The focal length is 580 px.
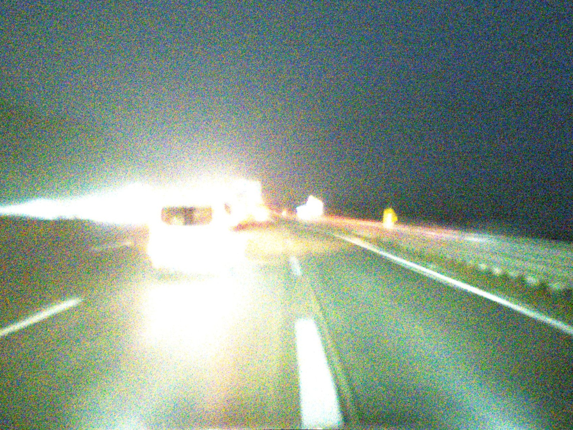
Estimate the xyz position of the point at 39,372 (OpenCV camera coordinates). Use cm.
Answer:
(-235, 144, 557)

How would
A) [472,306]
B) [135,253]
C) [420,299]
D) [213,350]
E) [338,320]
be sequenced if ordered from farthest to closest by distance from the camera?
[135,253] → [420,299] → [472,306] → [338,320] → [213,350]

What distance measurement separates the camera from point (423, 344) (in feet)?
22.7

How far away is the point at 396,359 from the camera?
6.31m

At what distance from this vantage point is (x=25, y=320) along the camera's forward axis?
8080mm

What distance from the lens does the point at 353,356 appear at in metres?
6.31

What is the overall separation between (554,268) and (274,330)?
584 cm

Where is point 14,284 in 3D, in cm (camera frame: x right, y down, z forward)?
(-558, 136, 1196)

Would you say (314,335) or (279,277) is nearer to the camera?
(314,335)

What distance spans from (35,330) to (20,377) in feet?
7.26

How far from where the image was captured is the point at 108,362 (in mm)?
5908

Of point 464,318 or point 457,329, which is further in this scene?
point 464,318

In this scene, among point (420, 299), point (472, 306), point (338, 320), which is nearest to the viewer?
point (338, 320)

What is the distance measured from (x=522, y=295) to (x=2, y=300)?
9464 mm

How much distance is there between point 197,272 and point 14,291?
343 cm

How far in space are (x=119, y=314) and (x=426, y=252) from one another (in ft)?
40.9

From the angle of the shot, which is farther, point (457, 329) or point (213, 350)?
point (457, 329)

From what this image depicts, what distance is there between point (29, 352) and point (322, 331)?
3440mm

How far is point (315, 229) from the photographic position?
77781 millimetres

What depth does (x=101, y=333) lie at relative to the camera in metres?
7.30

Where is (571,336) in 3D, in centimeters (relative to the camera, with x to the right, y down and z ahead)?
(381, 155, 769)

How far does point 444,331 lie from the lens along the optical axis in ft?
25.5

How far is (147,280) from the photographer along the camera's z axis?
36.6ft
